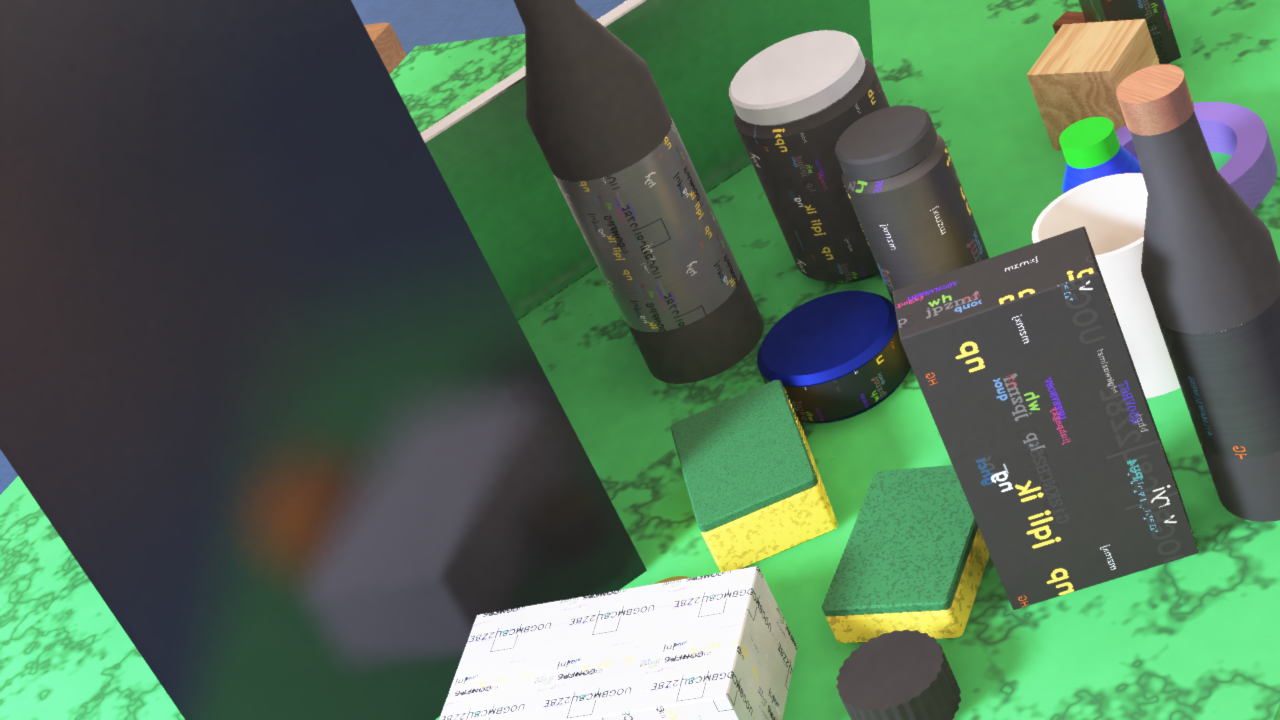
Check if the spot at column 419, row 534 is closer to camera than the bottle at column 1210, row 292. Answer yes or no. No.
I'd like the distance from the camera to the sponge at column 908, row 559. Around 118.9 cm.
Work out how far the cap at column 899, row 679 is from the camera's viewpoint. Around 112.0 cm.
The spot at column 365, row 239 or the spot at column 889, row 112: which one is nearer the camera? The spot at column 365, row 239.
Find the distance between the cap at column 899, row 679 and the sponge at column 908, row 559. Around 8.6 cm.
